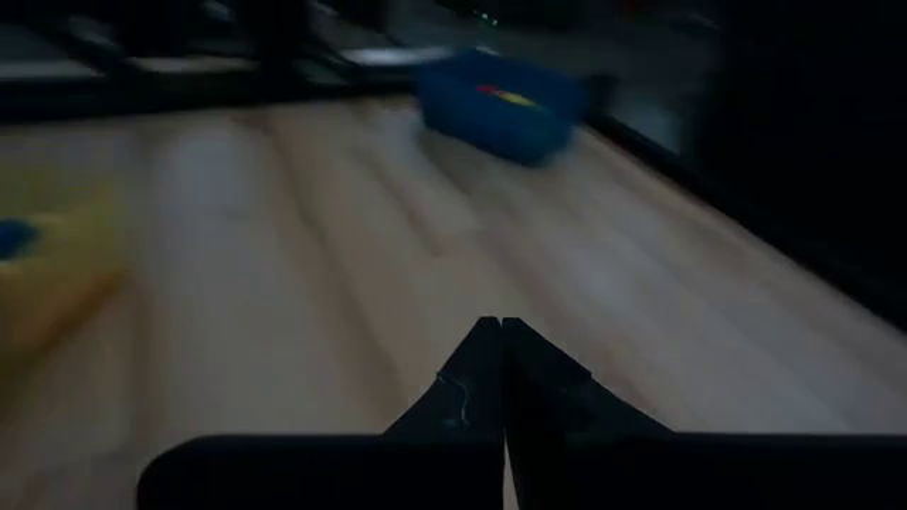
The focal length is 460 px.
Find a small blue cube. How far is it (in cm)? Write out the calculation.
Pixel: (502, 104)
Opposite edges: (416, 77), (571, 129)
Apparent size = sqrt((571 - 416)^2 + (129 - 77)^2) = 163 px
Real size ≈ 18.5 cm
Distance = focal length * real size / apparent size = 460 * 18.5 / 163 = 52.2 cm
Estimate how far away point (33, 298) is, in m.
0.25
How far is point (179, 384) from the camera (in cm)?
25.9
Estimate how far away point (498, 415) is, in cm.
6.2
